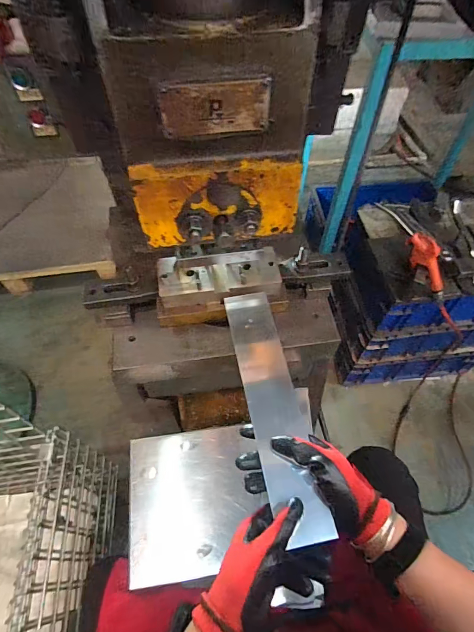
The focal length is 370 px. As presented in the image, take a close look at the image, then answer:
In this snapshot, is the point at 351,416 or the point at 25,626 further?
the point at 351,416

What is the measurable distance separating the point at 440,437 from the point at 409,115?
6.405 feet

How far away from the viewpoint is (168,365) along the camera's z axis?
56.9cm

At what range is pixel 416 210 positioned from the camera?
1018 millimetres

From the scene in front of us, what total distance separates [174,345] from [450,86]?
93.15 inches

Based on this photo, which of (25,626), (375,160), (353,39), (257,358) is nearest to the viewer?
(353,39)

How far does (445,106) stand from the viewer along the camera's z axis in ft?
7.022

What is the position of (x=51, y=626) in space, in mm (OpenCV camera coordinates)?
(-326, 547, 604)

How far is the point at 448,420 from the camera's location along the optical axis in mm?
1139

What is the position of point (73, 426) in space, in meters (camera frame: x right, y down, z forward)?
(-0.516, 0.352, 1.136)

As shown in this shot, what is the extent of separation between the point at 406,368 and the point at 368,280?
41.1 cm

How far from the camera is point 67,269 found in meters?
1.489

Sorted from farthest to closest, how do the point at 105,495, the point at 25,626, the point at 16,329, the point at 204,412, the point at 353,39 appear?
the point at 16,329 → the point at 204,412 → the point at 105,495 → the point at 25,626 → the point at 353,39

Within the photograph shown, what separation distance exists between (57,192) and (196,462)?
3.954 ft

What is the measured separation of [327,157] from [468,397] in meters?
1.206

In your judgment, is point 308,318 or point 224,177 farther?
point 308,318

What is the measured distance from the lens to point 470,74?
2.032 metres

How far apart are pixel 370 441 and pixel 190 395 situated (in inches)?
23.97

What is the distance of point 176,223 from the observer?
1.318ft

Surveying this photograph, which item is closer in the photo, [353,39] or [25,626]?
[353,39]

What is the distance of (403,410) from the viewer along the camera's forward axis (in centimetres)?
119.4

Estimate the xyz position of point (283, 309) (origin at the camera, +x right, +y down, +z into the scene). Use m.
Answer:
(0.076, -0.008, 0.606)

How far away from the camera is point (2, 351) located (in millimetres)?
1325
